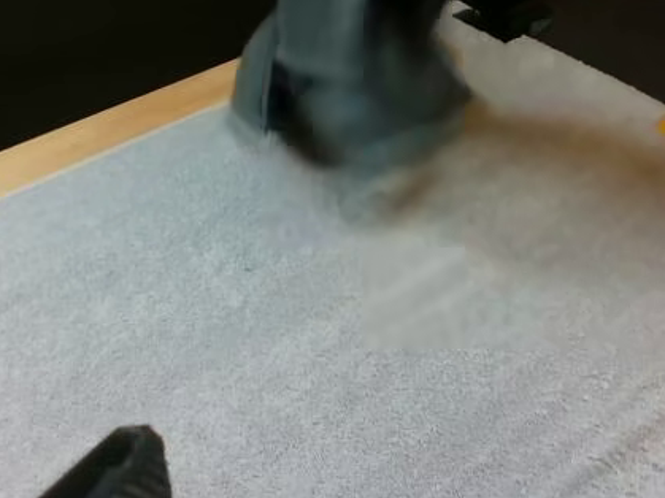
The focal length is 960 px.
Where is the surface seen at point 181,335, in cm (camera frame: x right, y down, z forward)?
(-9.3, 5.4, 60.7)

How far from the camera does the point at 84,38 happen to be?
1.157 m

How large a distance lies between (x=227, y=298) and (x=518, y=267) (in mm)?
196

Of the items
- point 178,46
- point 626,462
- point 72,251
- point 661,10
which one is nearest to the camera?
point 626,462

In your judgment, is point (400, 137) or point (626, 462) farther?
point (400, 137)

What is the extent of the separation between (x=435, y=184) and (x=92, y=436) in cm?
31.4

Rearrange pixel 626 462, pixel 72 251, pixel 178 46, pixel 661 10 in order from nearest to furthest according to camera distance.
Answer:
1. pixel 626 462
2. pixel 72 251
3. pixel 661 10
4. pixel 178 46

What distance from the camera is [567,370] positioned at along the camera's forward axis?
1.888ft

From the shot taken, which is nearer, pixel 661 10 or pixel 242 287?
pixel 242 287

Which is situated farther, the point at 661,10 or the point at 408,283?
the point at 661,10

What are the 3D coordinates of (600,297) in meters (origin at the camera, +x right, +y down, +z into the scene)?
(0.175, 0.032, 0.625)

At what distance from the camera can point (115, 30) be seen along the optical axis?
1174mm

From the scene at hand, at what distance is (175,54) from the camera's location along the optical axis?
123.9 cm

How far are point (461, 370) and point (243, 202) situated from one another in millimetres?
221

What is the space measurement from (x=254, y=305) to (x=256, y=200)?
0.111 metres

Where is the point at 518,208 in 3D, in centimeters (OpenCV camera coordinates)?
(13.6, -3.0, 70.1)

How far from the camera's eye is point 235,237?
2.231 ft

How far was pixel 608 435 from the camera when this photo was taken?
0.537 metres

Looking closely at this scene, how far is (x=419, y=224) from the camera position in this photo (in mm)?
689

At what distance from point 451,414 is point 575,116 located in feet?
1.136

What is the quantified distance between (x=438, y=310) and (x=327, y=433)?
12.3 cm

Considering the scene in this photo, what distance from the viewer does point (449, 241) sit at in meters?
0.672

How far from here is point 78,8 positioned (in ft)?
3.709
